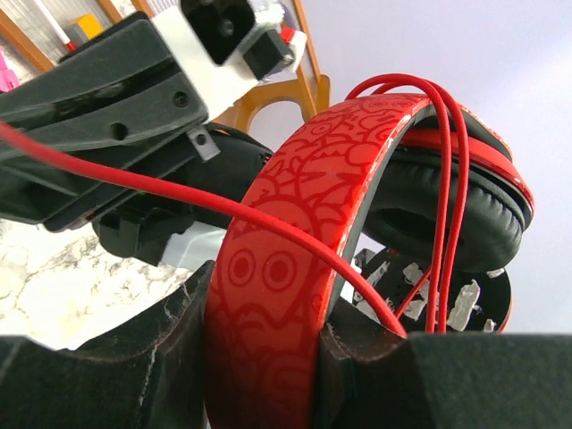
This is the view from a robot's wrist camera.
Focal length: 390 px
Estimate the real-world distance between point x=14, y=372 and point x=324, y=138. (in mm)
94 millimeters.
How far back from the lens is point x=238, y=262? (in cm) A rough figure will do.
10 centimeters.
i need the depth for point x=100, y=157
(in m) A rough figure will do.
0.18 meters.
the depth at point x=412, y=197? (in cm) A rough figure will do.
17 centimeters.
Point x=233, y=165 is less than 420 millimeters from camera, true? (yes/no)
Yes.
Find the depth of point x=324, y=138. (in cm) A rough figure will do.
11 centimeters.
